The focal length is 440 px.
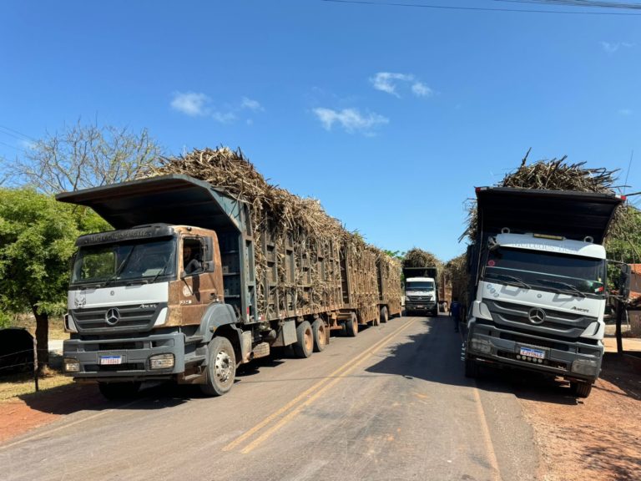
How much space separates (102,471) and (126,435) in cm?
120

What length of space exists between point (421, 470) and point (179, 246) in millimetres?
4793

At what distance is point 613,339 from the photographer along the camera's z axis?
1931cm

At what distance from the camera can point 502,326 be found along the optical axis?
26.7 ft

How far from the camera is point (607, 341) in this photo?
18.5 meters

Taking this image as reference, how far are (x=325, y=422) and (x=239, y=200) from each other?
467 centimetres

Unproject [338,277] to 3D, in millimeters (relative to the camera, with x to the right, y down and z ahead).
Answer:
(645, 1336, 15734)

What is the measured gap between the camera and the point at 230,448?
4977 millimetres

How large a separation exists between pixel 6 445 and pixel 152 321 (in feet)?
7.40

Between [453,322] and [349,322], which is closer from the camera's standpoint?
[349,322]

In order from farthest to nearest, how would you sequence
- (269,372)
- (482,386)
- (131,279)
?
(269,372) → (482,386) → (131,279)

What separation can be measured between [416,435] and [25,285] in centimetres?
1001

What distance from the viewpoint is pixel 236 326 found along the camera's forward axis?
8.34 meters

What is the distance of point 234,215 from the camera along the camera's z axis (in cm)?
855

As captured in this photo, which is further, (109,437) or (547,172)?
(547,172)

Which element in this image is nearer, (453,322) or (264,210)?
(264,210)

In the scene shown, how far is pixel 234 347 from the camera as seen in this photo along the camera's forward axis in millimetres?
8438

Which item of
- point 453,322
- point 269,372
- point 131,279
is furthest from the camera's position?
point 453,322

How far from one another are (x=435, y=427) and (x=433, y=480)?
1.65 metres

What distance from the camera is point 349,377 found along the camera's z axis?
29.1 ft

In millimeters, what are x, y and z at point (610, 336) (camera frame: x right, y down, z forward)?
(13723, 4561, 20703)

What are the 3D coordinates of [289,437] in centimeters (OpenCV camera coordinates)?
(-38, 239, 529)

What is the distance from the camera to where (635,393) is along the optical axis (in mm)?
8953
